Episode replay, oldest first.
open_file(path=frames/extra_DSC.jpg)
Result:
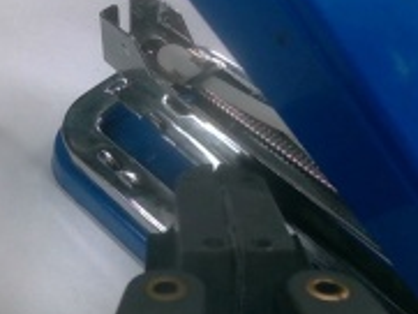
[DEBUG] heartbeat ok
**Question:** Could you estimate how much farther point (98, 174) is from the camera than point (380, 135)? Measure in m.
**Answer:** 0.049

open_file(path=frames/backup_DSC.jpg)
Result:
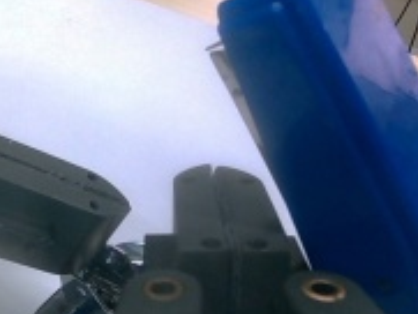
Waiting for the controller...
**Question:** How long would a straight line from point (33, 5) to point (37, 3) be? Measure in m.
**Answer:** 0.006

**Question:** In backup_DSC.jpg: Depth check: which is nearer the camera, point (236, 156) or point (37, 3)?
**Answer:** point (236, 156)

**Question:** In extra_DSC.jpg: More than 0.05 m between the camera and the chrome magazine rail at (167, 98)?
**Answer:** Yep.

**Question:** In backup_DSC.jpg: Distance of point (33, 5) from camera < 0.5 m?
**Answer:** Yep.

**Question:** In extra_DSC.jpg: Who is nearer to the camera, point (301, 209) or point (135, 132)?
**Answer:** point (301, 209)

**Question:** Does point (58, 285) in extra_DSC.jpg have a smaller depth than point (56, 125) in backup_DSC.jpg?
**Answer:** Yep.

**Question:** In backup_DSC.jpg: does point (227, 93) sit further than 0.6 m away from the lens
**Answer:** Nope.

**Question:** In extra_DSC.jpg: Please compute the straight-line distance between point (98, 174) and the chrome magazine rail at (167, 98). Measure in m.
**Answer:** 0.024

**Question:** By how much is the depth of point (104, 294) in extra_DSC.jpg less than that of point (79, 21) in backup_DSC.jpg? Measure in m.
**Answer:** 0.198

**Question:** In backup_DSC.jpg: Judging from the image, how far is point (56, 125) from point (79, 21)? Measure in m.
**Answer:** 0.110

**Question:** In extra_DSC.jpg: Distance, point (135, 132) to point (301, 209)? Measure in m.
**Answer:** 0.046

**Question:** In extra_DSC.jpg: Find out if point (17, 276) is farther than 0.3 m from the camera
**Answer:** Nope.

